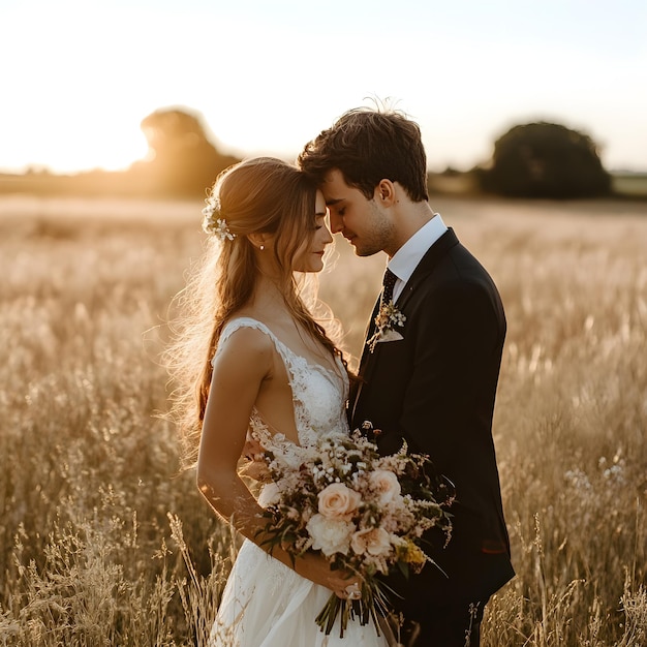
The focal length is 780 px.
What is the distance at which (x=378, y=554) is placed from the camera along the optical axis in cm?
233

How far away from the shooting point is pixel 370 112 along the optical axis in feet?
10.3

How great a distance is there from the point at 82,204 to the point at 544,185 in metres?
42.8

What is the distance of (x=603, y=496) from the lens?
4.23 metres

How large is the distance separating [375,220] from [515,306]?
790 cm

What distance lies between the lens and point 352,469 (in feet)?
8.01

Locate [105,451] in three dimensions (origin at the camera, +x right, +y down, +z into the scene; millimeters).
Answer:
(-1290, 757, 4598)

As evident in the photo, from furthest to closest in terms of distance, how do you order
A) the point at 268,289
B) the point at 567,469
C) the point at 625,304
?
the point at 625,304 > the point at 567,469 > the point at 268,289

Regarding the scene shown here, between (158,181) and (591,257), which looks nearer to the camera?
(591,257)

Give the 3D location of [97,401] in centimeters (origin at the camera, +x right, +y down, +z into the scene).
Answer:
(-153, 53, 527)

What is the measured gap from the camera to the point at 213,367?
286 cm

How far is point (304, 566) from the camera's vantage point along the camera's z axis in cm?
262

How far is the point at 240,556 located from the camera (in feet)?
9.73

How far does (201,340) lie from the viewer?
3285 mm

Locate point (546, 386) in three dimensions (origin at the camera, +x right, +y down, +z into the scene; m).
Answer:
(1.71, 0.48, 5.95)

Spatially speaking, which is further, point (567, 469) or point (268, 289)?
point (567, 469)

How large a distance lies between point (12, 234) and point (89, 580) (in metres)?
23.9

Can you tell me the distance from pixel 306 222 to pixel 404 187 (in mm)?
426

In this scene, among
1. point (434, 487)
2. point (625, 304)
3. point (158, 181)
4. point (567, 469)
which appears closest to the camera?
point (434, 487)

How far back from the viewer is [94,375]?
591 centimetres

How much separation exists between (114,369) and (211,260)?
3.18 meters

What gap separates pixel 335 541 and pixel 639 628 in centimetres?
133
